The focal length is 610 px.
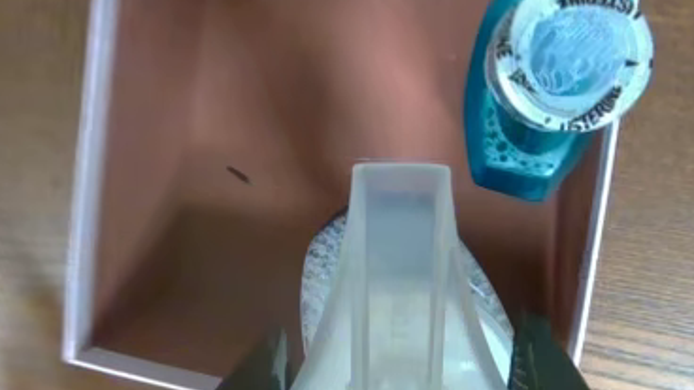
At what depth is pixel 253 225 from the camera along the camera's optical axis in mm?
327

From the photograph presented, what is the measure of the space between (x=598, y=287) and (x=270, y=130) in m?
0.180

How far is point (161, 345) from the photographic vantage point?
276mm

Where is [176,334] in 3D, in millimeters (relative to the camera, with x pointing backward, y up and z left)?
(-289, -63, 78)

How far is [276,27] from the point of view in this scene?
0.308 m

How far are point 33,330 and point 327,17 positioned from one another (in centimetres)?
24.6

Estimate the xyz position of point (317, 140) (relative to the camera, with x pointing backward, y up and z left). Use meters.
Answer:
(-0.313, 0.028, 0.015)

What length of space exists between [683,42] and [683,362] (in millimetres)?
153

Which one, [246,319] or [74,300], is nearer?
[74,300]

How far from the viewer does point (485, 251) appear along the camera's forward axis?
0.304m

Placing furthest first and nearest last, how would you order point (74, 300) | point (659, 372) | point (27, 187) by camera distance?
point (27, 187), point (659, 372), point (74, 300)

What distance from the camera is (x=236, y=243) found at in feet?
1.085

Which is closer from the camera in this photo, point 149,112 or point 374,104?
point 149,112

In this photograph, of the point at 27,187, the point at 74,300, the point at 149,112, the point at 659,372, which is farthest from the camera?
the point at 27,187

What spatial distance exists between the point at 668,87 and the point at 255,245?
8.60 inches

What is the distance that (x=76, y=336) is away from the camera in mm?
251

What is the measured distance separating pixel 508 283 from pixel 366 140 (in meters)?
0.099

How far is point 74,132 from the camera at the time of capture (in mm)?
339

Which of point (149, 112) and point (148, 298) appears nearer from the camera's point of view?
point (149, 112)

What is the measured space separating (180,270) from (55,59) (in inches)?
5.32

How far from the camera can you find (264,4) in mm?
307

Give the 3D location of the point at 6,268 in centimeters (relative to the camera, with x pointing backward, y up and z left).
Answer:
(-36.1, -4.1, 19.6)

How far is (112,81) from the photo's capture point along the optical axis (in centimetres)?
24.0
